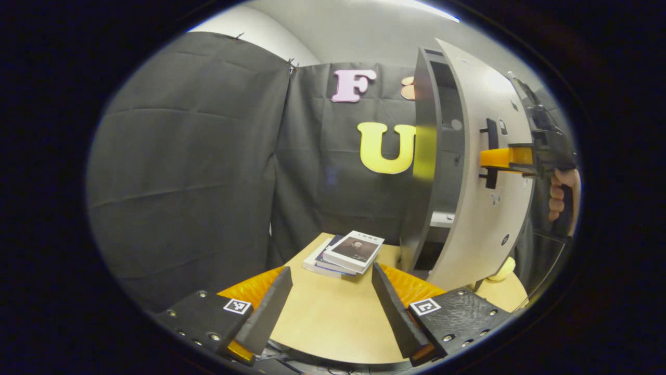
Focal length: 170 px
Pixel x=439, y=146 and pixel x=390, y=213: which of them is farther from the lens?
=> Pixel x=390, y=213.
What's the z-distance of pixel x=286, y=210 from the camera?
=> 107.9 centimeters.
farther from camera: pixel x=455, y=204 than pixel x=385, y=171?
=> No.
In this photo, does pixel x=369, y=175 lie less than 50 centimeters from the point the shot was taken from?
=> No.
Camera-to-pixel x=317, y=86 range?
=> 106.5 centimeters.
